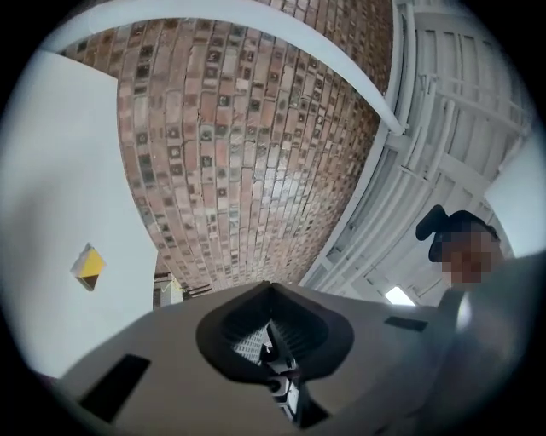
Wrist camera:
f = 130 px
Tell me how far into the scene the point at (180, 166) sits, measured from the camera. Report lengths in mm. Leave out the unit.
507
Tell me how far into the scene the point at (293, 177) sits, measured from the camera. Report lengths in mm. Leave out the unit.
860
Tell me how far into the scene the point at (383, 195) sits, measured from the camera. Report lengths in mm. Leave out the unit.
1643
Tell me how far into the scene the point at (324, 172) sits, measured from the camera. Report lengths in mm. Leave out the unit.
970
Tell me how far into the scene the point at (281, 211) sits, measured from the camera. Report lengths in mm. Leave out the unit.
1002
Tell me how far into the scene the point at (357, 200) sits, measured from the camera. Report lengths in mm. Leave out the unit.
1560
